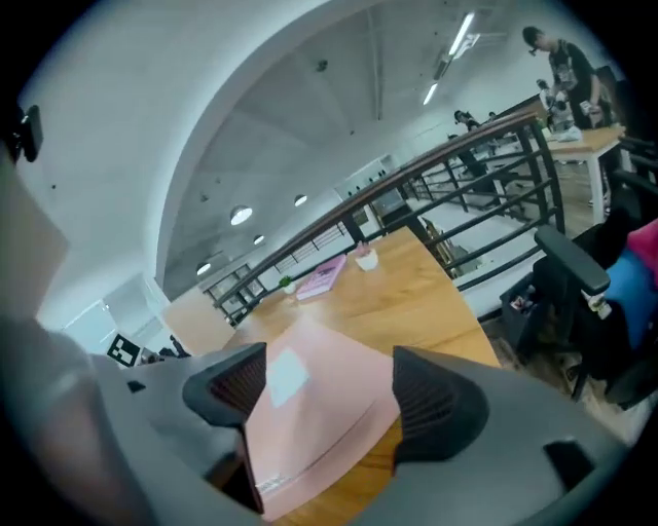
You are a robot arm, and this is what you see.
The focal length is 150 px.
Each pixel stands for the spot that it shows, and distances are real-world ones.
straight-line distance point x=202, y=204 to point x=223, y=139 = 191 centimetres.
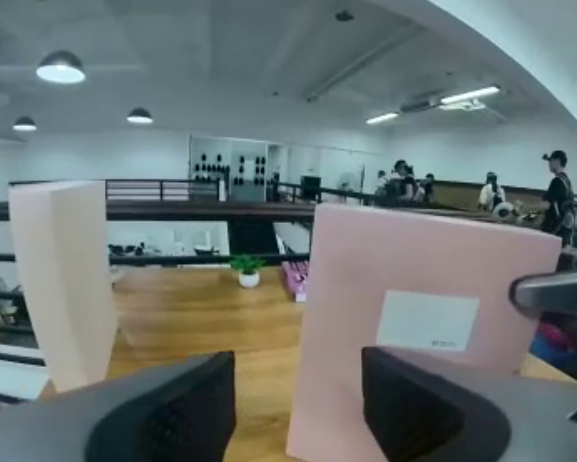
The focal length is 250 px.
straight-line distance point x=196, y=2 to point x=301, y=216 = 374 centimetres.
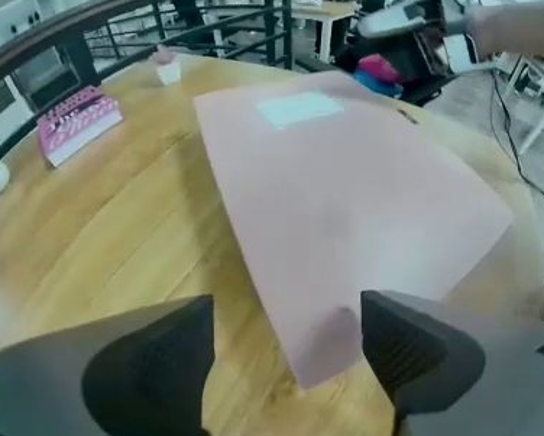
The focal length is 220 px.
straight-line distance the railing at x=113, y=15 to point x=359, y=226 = 90 centimetres.
